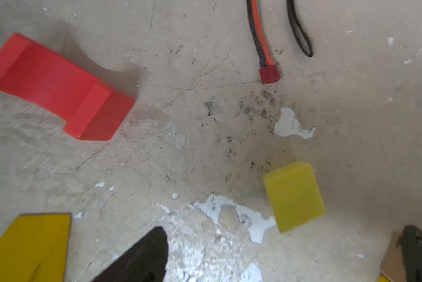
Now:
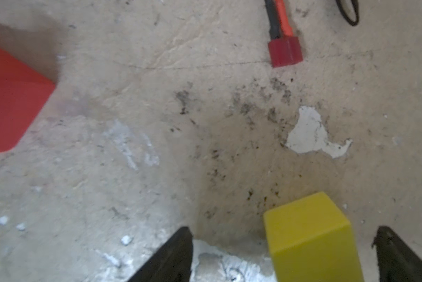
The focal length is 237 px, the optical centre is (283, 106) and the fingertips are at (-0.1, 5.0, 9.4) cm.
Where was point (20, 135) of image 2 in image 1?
[114, 131]
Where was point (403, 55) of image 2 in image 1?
[344, 72]
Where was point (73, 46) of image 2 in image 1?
[145, 79]
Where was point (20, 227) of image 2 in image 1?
[111, 189]
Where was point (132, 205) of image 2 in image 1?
[178, 173]
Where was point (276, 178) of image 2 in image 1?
[268, 153]
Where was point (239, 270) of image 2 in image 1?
[247, 216]
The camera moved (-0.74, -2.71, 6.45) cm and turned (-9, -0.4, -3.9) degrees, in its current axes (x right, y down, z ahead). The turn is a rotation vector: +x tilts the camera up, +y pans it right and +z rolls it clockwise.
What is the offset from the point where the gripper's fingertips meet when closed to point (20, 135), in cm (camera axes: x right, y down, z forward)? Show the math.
Match in image 1: (114, 131)
Lens distortion: small
Without the rotation = (114, 131) rotated by (9, 0.4, 3.9) degrees = (117, 82)
Disparity in x = 117 - 20 = 97 px
Pixels from centre = 117 - 283 = -166 px
Depth = (focal length · move right - pixels from centre · move ahead) / disparity = (237 · (-0.74) - (-166) · 6.45) / 97 = (-175.38 - (-1070.7)) / 97 = 895.32 / 97 = 9.2 cm
Right of the camera = (x - centre x) · depth / focal length = (20 - 283) · 9.2 / 237 = -10.2 cm
Down from the camera = (y - centre y) · depth / focal length = (135 - 106) · 9.2 / 237 = 1.1 cm
From the fingertips = (right, down, depth) - fingertips = (-10.2, 1.1, 9.2) - (-0.1, 5.0, 9.4) = (-10.1, -3.9, -0.2) cm
Between the fingers? no
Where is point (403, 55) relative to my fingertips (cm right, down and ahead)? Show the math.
Match in image 1: (344, 72)
Lens distortion: small
Without the rotation = (344, 72) rotated by (9, 0.4, 3.9) degrees = (351, 37)
Disparity in x = 351 - 403 = -52 px
Pixels from centre = 351 - 283 = 68 px
Depth = (focal length · move right - pixels from centre · move ahead) / disparity = (237 · (-0.74) - 68 · 6.45) / (-52) = (-175.38 - 438.6) / (-52) = -613.98 / (-52) = 11.8 cm
Right of the camera = (x - centre x) · depth / focal length = (403 - 283) · 11.8 / 237 = 6.0 cm
Down from the camera = (y - centre y) · depth / focal length = (55 - 106) · 11.8 / 237 = -2.5 cm
From the fingertips = (right, down, depth) - fingertips = (6.0, -2.5, 11.8) - (-0.1, 5.0, 9.4) = (6.1, -7.5, 2.4) cm
Between the fingers? no
